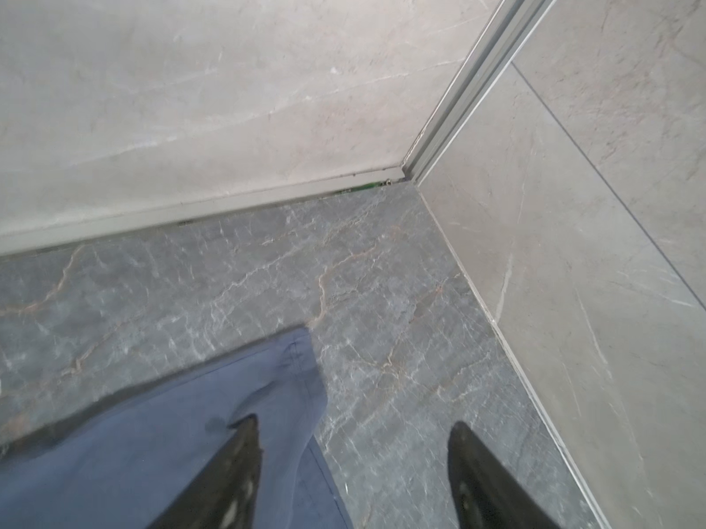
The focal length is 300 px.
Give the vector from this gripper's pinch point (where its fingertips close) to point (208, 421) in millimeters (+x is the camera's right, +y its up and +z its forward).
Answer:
(-129, -80, 171)

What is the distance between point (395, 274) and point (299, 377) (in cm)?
17.1

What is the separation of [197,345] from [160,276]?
0.254ft

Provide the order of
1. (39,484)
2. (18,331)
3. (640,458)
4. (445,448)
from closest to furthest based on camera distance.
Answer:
(39,484)
(18,331)
(445,448)
(640,458)

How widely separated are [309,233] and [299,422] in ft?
0.66

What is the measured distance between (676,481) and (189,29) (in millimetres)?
620

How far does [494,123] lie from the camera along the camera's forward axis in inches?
15.32

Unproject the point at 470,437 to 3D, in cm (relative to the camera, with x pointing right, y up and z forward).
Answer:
(3.2, -4.4, 8.0)

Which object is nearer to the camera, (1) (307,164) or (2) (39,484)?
(2) (39,484)

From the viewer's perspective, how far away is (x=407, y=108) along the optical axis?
391 mm

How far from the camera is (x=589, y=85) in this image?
300mm

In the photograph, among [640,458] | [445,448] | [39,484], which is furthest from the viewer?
[640,458]

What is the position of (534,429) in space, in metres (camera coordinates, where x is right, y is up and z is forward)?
(0.227, -0.193, 0.366)

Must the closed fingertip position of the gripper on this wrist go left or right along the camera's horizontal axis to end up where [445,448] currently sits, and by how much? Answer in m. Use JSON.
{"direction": "right", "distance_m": 0.101}

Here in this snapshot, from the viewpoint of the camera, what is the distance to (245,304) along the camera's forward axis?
1.039 feet

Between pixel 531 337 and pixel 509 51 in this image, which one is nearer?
pixel 509 51

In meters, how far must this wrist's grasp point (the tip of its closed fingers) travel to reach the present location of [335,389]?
0.23

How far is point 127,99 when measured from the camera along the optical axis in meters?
0.23

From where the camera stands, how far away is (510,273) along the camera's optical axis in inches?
16.84

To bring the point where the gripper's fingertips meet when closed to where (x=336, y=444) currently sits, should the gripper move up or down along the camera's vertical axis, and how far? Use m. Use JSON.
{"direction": "down", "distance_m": 0.115}

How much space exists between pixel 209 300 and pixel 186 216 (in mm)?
99

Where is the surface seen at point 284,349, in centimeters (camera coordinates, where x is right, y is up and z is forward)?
(-7.2, -8.3, 31.1)

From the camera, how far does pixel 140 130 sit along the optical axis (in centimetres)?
25.7

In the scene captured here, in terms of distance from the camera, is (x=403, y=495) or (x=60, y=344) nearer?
(x=60, y=344)

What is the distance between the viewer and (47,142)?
233 millimetres

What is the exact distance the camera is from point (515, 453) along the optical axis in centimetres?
34.5

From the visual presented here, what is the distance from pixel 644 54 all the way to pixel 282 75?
12.88 inches
